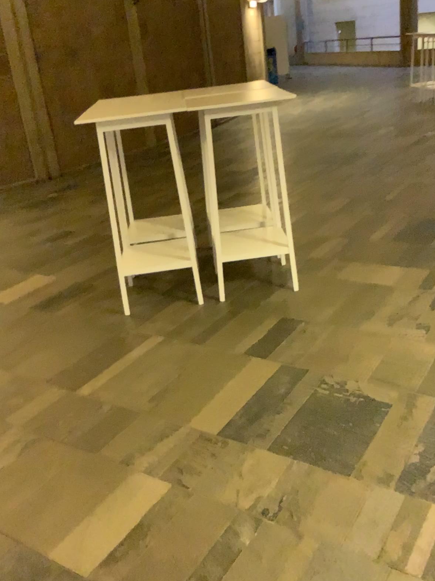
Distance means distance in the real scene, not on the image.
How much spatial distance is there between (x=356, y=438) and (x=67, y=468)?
3.71 ft

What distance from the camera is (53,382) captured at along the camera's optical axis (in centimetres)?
299

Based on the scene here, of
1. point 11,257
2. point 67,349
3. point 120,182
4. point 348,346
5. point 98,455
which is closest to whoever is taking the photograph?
point 98,455

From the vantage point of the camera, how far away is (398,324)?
310 cm

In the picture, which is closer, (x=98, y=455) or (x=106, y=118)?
(x=98, y=455)

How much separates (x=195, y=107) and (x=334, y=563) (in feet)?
7.91

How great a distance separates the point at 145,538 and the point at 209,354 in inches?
46.8

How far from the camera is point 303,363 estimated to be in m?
2.87

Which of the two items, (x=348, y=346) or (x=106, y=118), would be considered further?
(x=106, y=118)

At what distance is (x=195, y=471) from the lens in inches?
88.9

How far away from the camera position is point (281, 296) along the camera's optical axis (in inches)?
141

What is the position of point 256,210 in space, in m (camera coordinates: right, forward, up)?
(0.28, 4.30, 0.59)

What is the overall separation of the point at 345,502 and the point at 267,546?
1.03ft

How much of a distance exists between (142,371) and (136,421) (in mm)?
418

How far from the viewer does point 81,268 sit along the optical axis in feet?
14.6

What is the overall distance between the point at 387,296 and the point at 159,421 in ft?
5.18

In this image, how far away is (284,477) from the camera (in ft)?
7.12

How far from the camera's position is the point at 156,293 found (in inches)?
153

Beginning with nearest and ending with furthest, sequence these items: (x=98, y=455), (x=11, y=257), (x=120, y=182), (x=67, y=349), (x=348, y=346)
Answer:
(x=98, y=455) < (x=348, y=346) < (x=67, y=349) < (x=120, y=182) < (x=11, y=257)

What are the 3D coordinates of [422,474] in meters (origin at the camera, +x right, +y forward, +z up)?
(0.72, 2.09, -0.64)

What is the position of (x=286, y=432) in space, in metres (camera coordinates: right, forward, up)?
(0.28, 2.40, -0.57)

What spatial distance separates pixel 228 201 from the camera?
15.3 ft
